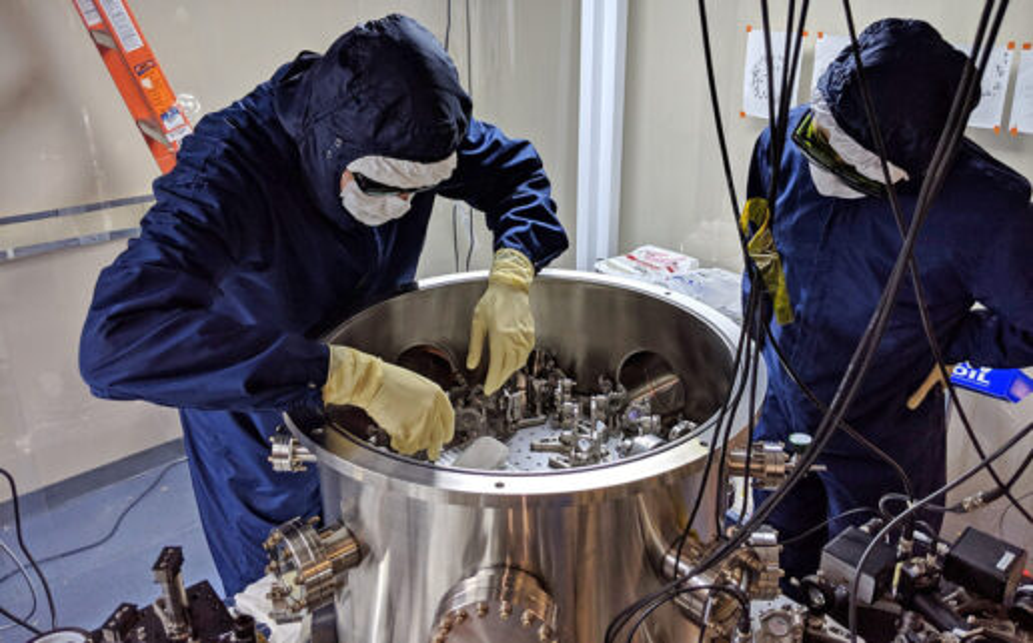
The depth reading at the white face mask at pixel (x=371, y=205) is 1.9 m.
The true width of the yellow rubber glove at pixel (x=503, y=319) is 0.1 m.
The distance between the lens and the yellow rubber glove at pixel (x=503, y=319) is 1.9 m.
